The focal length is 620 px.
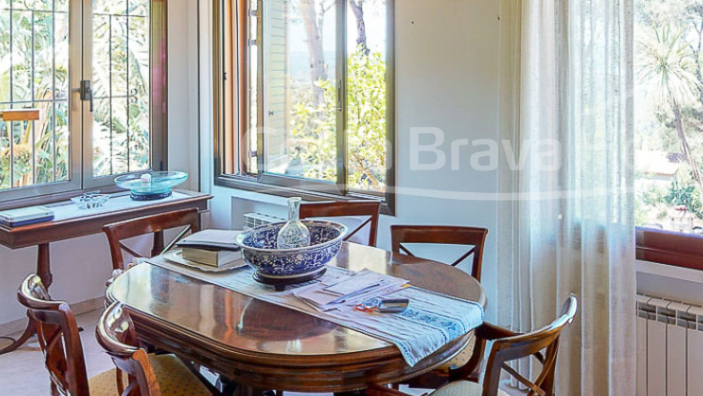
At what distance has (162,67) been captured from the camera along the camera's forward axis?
4.73 metres

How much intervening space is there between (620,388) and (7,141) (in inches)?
148

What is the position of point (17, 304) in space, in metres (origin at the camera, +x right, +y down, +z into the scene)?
(-1.95, 0.62, 4.49)

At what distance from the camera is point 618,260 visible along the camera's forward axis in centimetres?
255

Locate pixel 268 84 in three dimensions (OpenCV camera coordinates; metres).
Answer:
(-0.52, -0.80, 4.50)

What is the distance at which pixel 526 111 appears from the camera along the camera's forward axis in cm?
279

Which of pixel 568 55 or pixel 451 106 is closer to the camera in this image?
pixel 568 55

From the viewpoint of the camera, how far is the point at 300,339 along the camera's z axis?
1.85 meters

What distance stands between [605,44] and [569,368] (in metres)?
1.51

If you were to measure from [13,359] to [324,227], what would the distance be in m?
2.26

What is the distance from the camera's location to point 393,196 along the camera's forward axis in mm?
3620

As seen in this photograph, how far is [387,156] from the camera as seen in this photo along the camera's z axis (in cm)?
364

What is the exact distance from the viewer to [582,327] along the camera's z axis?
2.75 m

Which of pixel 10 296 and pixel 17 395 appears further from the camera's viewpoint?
pixel 10 296

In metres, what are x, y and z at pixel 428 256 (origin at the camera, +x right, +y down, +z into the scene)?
(0.47, 0.33, 3.57)

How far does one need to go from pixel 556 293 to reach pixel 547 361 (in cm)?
115

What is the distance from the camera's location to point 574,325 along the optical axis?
9.25 ft

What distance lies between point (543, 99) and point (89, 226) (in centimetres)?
265

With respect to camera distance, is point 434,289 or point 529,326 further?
point 529,326

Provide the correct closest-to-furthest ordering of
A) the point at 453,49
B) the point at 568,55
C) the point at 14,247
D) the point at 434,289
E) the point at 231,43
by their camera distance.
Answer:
the point at 434,289 < the point at 568,55 < the point at 453,49 < the point at 14,247 < the point at 231,43

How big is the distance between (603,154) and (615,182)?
0.14 metres

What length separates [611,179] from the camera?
8.26 feet

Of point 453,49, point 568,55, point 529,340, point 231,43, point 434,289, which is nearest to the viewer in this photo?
point 529,340
